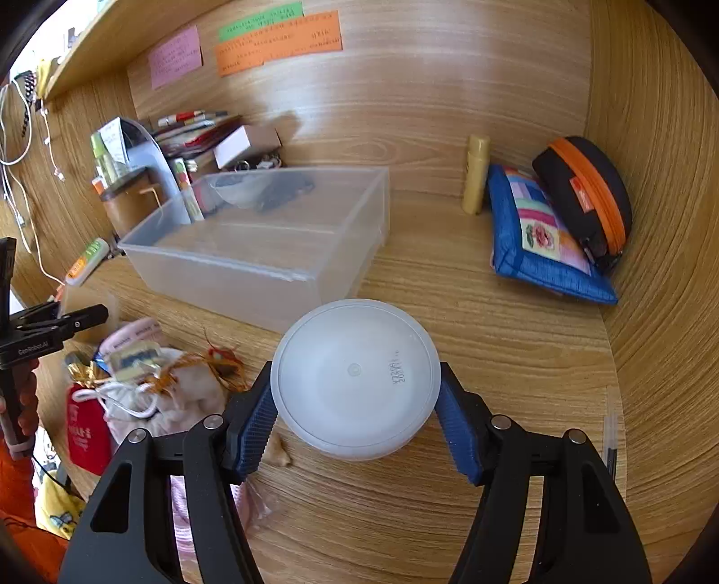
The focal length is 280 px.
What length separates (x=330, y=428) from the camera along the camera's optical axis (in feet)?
0.29

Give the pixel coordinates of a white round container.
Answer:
(355, 378)

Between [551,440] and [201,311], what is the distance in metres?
0.28

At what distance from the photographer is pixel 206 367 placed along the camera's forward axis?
14.5cm

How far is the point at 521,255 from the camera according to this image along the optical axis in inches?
7.21

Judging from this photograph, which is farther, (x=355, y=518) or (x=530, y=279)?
(x=530, y=279)

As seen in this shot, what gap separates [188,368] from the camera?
0.438 feet

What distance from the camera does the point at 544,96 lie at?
0.677 feet

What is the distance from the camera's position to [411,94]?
27.1 cm

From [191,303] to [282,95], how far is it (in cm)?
30.9

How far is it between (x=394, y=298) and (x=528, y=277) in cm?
11.3

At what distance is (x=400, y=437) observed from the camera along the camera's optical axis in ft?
0.28

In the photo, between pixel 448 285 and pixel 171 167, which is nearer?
pixel 448 285

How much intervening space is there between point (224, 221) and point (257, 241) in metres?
0.10

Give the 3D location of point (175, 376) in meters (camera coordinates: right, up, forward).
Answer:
(-0.094, -0.041, 0.120)

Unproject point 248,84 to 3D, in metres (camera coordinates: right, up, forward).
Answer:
(-0.161, 0.322, 0.302)

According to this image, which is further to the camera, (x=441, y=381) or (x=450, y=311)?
(x=450, y=311)

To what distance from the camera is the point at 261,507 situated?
0.386 ft

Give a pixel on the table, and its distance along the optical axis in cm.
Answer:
(517, 351), 18.6 cm
